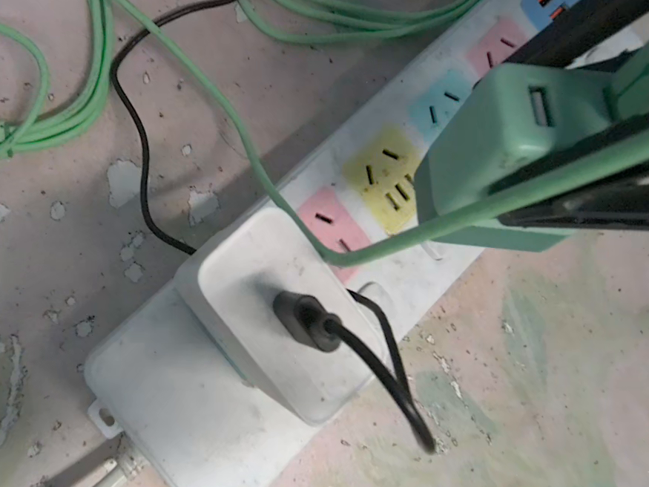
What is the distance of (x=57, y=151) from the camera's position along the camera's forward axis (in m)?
0.20

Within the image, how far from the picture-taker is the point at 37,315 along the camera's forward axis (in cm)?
18.2

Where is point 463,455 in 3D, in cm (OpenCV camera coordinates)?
(6.1, 9.4, 25.6)

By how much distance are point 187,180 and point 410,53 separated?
0.14 m

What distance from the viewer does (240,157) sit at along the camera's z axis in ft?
0.76

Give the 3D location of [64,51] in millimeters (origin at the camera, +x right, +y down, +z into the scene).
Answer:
(-116, -80, 204)

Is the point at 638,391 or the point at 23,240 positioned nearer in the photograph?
the point at 23,240

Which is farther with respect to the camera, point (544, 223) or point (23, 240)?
point (23, 240)

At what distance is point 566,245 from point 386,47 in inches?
5.35

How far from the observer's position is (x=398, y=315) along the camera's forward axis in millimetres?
218

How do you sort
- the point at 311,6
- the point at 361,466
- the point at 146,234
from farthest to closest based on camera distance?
the point at 311,6, the point at 361,466, the point at 146,234

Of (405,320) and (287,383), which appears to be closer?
(287,383)

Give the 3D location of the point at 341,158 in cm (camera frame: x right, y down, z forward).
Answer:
(0.5, -3.2, 21.8)

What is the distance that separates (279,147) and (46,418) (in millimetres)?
152

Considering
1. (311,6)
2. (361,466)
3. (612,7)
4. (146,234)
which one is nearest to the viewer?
(612,7)

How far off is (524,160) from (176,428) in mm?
132

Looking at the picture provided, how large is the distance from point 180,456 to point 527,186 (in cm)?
13.4

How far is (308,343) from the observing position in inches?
5.15

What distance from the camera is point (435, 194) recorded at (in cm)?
15.5

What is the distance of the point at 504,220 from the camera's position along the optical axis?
0.14 m

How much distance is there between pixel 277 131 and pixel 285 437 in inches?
5.09

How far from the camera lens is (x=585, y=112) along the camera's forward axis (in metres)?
0.13

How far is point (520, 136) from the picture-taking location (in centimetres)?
12.5
